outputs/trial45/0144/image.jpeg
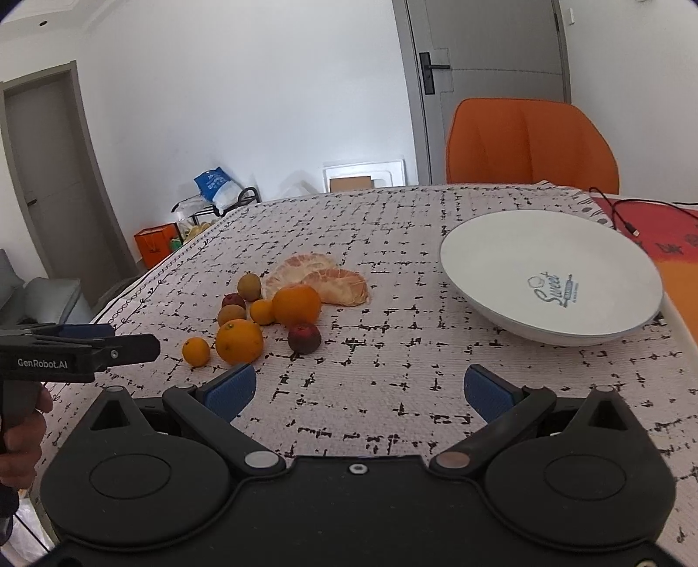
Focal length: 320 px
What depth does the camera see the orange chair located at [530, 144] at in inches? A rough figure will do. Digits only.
28
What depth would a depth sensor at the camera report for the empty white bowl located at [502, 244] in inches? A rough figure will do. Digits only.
12
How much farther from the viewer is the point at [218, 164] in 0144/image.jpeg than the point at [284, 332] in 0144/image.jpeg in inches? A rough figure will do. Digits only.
65
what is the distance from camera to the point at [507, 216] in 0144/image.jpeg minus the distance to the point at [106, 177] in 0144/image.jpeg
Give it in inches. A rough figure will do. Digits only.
-67
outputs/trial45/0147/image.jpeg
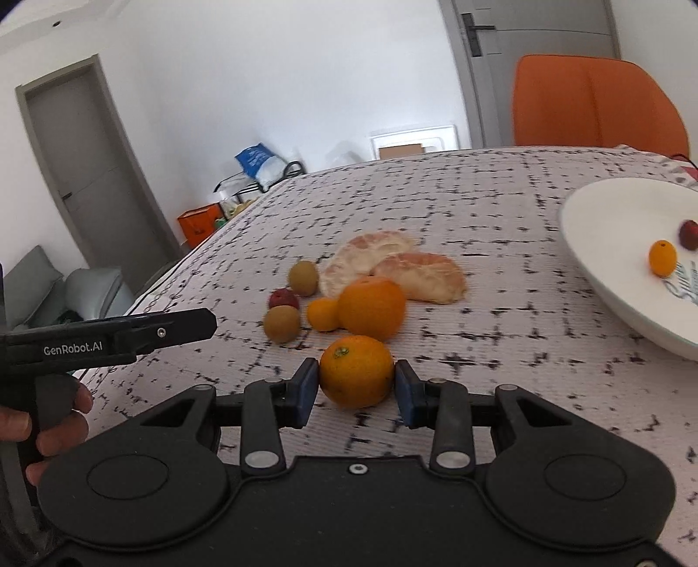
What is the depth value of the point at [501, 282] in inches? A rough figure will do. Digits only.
8
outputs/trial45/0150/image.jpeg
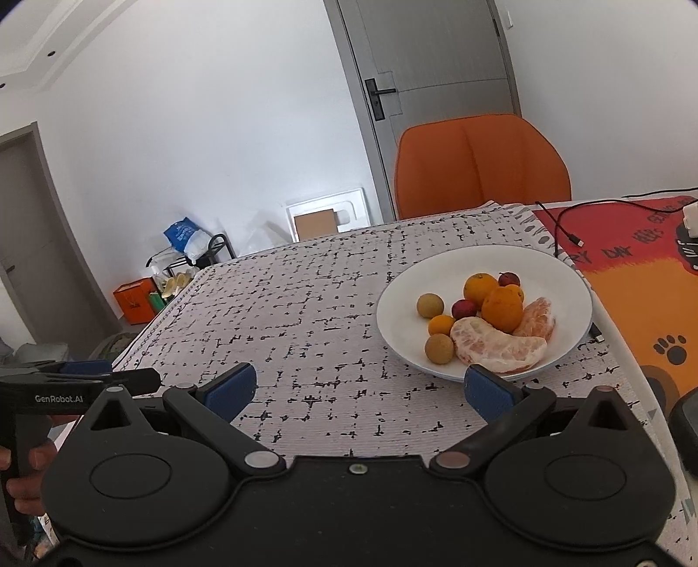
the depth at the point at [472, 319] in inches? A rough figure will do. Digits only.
11
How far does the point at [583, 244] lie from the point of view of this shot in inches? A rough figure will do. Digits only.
15
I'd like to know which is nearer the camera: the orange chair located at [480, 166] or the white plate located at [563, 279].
white plate
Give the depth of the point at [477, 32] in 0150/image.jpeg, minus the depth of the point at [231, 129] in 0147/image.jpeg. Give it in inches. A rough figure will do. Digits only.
-26
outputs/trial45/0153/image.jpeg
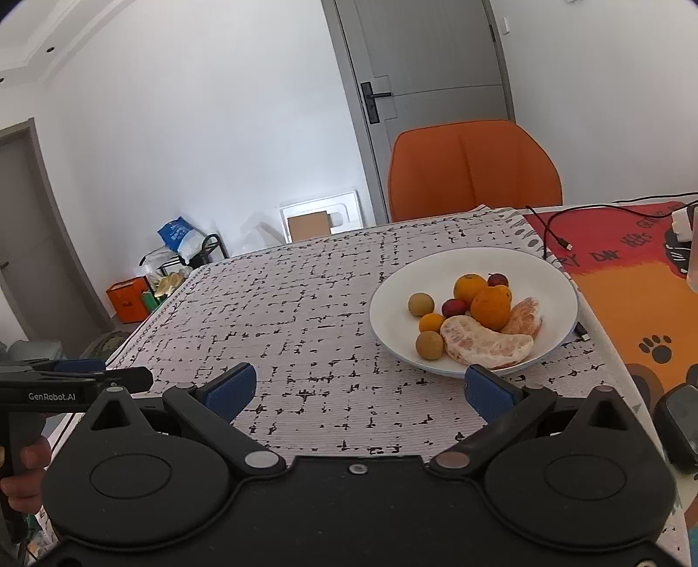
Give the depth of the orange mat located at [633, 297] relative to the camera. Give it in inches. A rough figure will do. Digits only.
11
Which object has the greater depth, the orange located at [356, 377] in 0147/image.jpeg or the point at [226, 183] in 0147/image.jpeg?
point at [226, 183] in 0147/image.jpeg
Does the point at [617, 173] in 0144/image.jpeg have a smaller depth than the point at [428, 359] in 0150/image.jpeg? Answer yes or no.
No.
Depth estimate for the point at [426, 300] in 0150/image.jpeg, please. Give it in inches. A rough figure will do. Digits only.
13
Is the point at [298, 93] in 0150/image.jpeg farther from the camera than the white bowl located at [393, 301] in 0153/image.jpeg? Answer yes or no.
Yes.
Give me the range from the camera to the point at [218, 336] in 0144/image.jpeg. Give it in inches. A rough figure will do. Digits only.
9
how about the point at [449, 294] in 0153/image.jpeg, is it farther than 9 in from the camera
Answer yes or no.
Yes.
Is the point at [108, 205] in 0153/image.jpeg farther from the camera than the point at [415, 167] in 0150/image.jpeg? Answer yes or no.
Yes.
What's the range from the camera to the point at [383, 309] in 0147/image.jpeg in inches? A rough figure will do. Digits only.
7
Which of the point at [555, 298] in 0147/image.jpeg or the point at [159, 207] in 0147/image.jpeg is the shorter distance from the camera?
point at [555, 298] in 0147/image.jpeg
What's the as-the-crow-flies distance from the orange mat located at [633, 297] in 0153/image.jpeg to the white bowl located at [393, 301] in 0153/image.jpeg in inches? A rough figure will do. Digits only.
12
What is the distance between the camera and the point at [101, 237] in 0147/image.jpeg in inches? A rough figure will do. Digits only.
74
